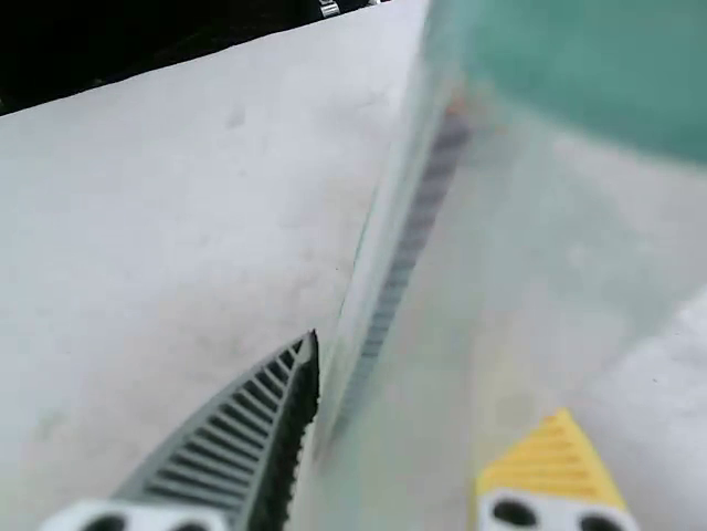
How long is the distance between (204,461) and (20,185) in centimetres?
32.3

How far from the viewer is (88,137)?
1.166 ft

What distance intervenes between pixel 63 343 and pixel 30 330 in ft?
0.08

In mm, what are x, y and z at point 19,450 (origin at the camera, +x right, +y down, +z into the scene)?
(-144, 80, 215)

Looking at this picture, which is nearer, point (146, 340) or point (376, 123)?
point (146, 340)

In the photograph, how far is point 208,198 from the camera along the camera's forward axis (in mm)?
306

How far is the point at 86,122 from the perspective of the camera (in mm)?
367

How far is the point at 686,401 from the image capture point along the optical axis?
0.21m

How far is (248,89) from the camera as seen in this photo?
0.38 metres

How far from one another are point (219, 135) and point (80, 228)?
109mm

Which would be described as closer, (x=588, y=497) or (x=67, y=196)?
(x=588, y=497)

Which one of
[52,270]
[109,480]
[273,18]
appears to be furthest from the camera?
[273,18]

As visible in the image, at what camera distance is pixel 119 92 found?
0.39 meters

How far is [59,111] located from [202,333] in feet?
0.82

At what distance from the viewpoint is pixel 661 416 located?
8.00 inches

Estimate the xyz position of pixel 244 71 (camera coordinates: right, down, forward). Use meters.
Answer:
(-0.086, -0.153, 0.396)

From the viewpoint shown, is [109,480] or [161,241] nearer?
[109,480]

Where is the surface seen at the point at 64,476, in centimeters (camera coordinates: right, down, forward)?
(-12.0, 8.7, 20.7)

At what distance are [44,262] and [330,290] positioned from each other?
16.6cm

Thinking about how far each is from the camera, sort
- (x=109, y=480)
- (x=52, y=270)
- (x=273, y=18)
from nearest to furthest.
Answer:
(x=109, y=480), (x=52, y=270), (x=273, y=18)

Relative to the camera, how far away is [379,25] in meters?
0.43

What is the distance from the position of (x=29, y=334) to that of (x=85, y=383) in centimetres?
4.9

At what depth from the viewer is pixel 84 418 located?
0.726ft
